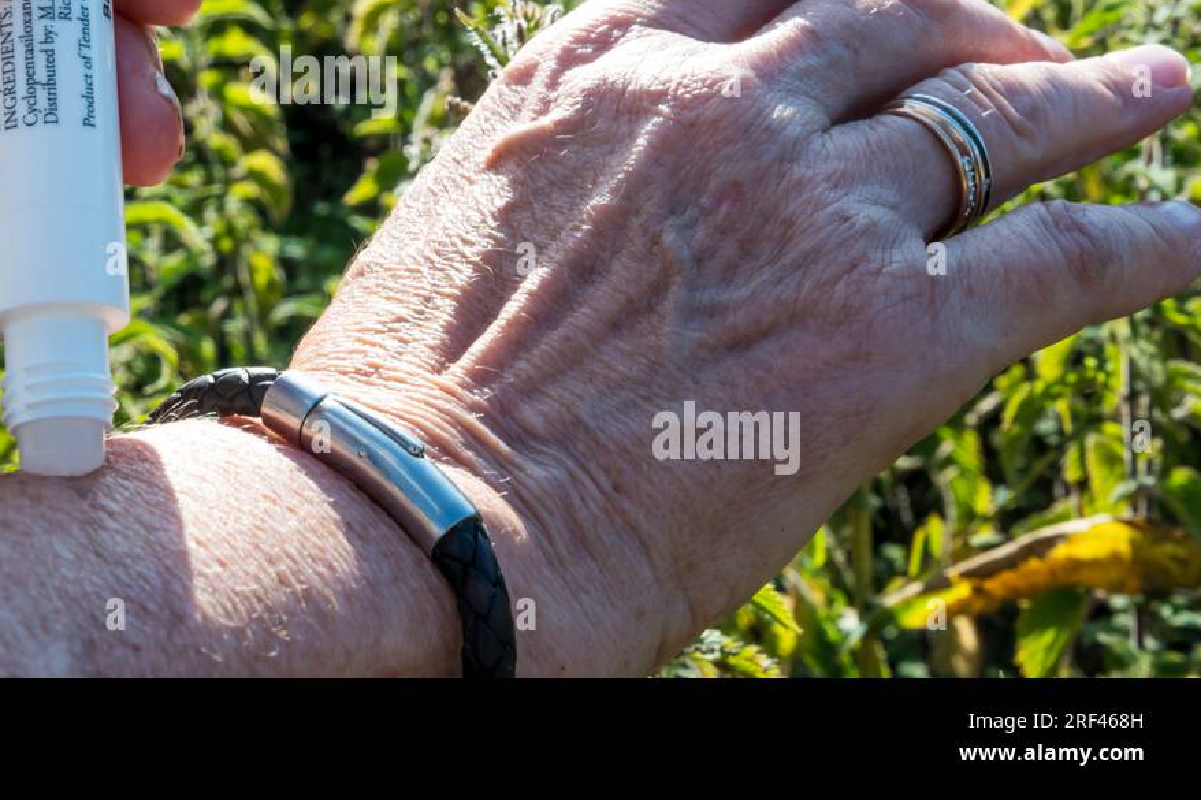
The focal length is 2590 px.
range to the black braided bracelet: 320 mm
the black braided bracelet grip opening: 8 mm
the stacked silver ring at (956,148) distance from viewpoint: 358 mm
